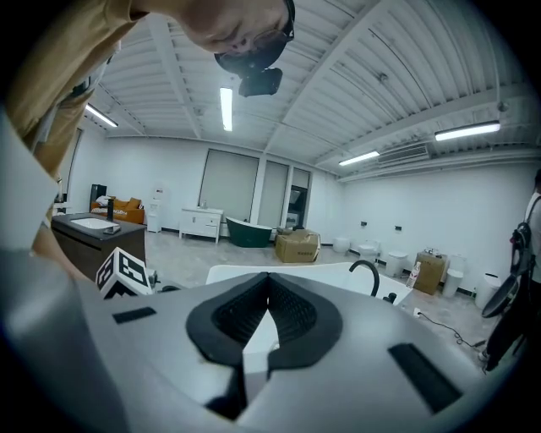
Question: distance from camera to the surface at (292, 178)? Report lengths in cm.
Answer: Approximately 391.7 centimetres.

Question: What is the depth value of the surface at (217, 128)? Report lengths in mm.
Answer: Approximately 2688 millimetres.

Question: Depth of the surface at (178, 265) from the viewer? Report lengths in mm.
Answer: Approximately 1624 millimetres.

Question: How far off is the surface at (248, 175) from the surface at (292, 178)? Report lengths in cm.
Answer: Best guess: 136.7 centimetres.

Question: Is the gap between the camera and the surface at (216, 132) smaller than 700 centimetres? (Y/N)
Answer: Y

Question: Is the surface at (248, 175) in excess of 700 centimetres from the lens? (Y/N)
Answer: N

